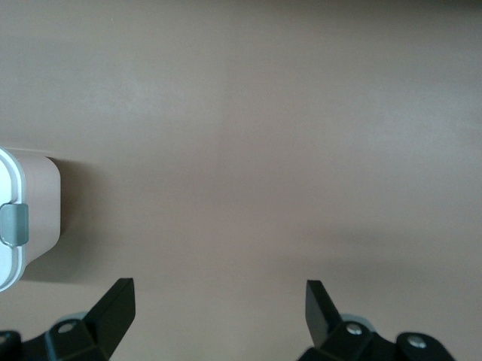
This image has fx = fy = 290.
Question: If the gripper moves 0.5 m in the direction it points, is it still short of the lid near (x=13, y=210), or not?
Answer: No

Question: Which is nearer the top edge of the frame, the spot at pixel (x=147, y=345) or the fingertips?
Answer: The fingertips

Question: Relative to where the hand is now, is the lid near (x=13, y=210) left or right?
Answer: Left

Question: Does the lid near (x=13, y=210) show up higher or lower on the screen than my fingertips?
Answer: Higher

